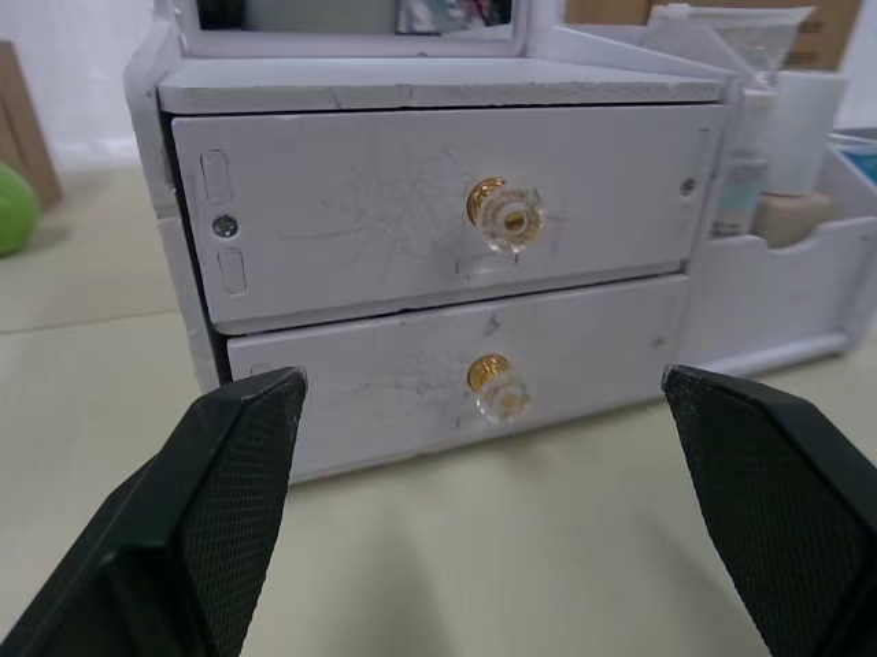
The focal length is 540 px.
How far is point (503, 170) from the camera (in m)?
0.14
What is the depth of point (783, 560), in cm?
6.8
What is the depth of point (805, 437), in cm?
6.8
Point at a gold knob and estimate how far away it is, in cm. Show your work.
Location: (507, 212)
Edge pixels: (467, 204), (540, 228)
Span in the image = sqrt((540 - 467)^2 + (228 - 204)^2) = 77 px
Actual span ≈ 2.0 cm
Depth = focal length * actual span / span in the image = 540 * 2.0 / 77 = 14.0 cm
